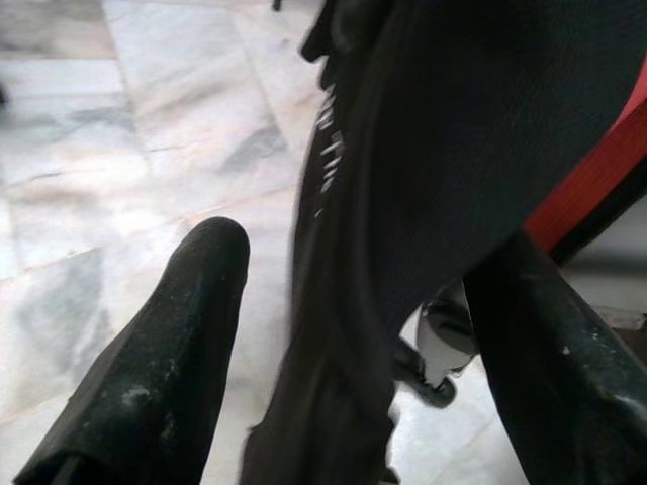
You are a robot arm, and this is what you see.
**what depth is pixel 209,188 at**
Depth: 87.7 centimetres.

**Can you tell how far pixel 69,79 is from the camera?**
I'd estimate 92.3 centimetres.

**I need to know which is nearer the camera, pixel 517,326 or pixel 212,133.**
Pixel 517,326 is nearer the lens.

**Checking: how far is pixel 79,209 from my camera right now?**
Around 80.6 centimetres.

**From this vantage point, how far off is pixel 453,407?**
Pixel 453,407 sits about 75.5 centimetres away.

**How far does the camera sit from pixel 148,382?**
Depth: 5.6 centimetres.

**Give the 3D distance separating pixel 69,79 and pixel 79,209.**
The distance is about 34.5 centimetres.

